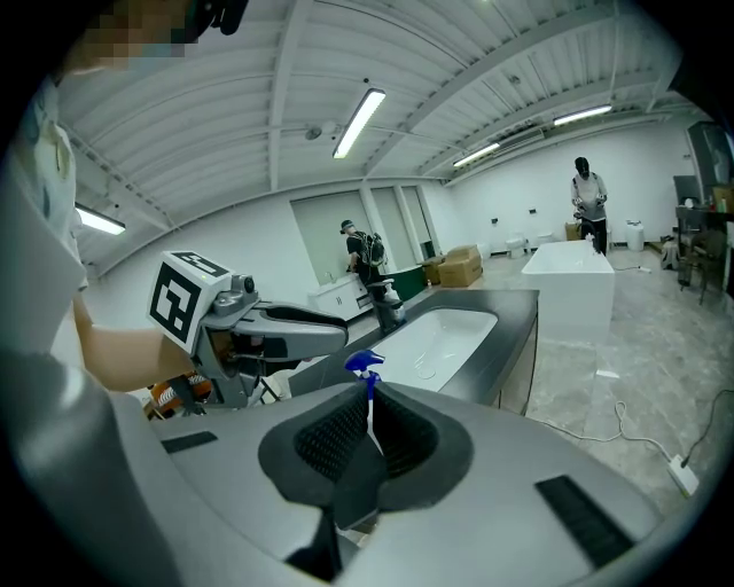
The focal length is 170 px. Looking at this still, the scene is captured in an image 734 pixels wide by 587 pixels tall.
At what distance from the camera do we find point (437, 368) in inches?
21.85

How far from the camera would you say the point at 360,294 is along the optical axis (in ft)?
10.51

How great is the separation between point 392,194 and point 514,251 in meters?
3.56

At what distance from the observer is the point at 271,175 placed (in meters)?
2.12

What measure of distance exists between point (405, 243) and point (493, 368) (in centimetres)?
434.5

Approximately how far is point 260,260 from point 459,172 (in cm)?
585.9

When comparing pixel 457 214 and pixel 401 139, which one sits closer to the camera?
pixel 401 139

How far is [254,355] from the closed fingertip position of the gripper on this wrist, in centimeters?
10.2

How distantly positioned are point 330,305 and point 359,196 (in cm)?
261.8

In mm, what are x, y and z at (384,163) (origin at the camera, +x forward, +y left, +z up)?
(3323, -338, 2937)

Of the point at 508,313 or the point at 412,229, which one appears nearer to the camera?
the point at 508,313

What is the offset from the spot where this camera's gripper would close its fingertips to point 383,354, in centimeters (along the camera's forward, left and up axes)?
(47.8, -5.6, -15.8)

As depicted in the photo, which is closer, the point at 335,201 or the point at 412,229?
the point at 335,201

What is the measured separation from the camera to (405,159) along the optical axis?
11.122ft

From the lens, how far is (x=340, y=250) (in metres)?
3.49

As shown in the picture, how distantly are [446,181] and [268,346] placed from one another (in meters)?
6.53

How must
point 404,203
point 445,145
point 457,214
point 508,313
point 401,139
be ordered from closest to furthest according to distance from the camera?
point 508,313 < point 401,139 < point 445,145 < point 404,203 < point 457,214

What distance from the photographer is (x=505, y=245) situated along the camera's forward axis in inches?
163.38

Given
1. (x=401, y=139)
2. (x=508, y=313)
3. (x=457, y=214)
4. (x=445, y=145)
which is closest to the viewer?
(x=508, y=313)

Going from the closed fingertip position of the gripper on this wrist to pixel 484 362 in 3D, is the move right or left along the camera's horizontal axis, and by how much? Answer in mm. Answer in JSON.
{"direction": "right", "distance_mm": 261}

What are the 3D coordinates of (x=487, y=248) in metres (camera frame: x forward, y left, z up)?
(4.440, -3.487, 1.369)

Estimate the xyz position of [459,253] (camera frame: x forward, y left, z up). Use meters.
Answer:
(3.283, -1.844, 0.837)

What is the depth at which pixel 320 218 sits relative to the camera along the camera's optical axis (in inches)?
129.17

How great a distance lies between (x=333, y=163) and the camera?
9.140 ft

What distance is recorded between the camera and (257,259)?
2.68 meters

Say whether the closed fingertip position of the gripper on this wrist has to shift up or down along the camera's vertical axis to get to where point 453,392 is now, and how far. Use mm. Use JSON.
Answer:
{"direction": "down", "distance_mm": 138}

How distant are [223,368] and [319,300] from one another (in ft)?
9.23
